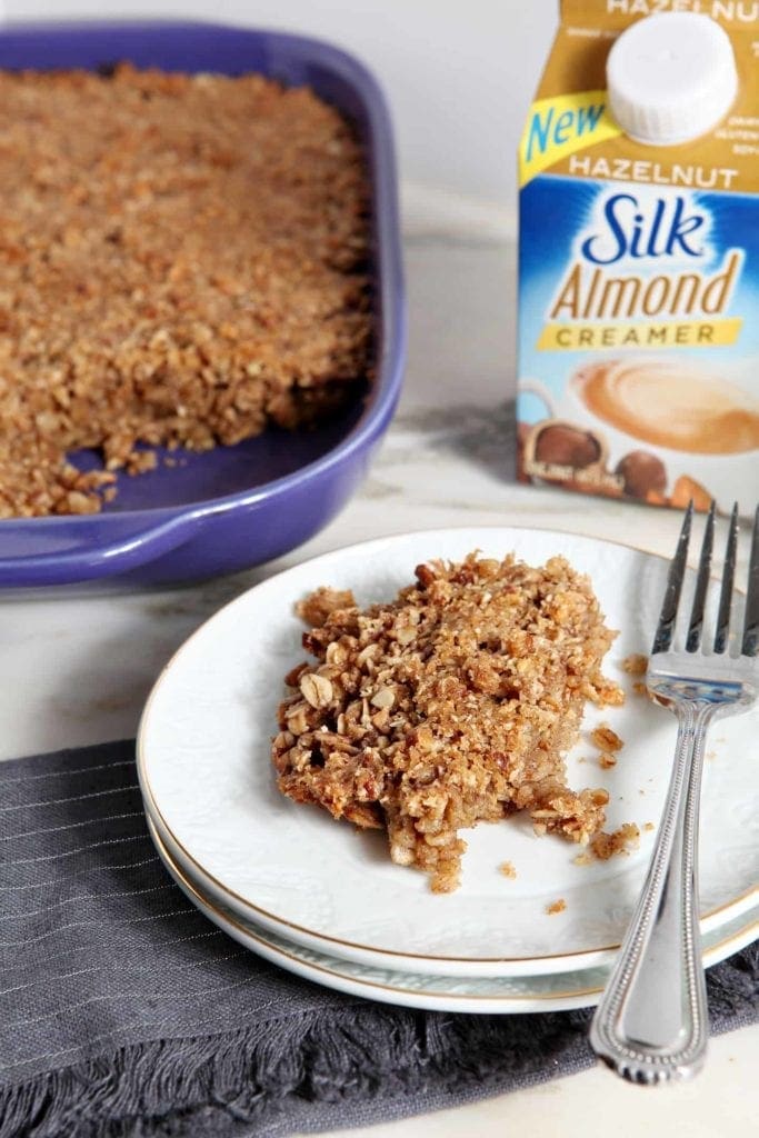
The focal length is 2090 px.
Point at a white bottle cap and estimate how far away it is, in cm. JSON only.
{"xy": [670, 78], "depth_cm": 55.5}
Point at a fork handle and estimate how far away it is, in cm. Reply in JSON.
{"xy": [662, 940], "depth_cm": 45.2}
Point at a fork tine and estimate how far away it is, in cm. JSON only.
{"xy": [673, 587], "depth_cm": 55.2}
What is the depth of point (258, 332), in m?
0.663
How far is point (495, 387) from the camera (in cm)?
71.9
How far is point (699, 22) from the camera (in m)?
0.562
